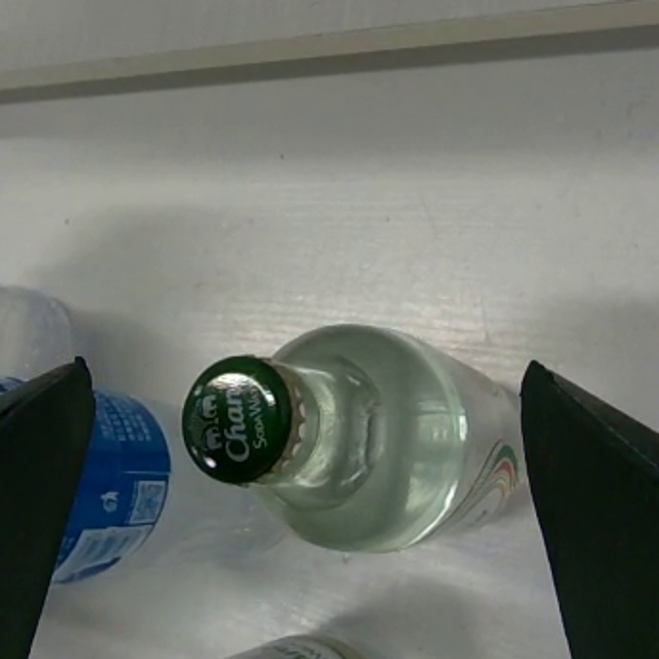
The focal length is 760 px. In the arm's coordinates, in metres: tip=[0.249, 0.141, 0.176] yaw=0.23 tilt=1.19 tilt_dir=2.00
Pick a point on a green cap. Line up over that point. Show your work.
Green cap: at (240, 414)
Where the gripper would land: (389, 407)
Error right in the picture: about -0.015 m
Error up in the picture: about -0.005 m
Picture right, in the arm's axes = (cos(yaw), sin(yaw)) = (cos(0.23), sin(0.23)) = (0.974, 0.228)
Picture up, in the arm's axes = (-sin(yaw), cos(yaw)) = (-0.228, 0.974)
Move = error right * picture right + error up * picture up = -0.015 * (0.974, 0.228) + (-0.005) * (-0.228, 0.974) = (-0.013, -0.008) m
Target = tip + move = (0.249, 0.141) + (-0.013, -0.008) = (0.236, 0.133) m
Distance to move = sqrt((-0.013)^2 + (-0.008)^2) = 0.015 m
Already lined up (within 0.02 m)? 0.015 < 0.02, so yes
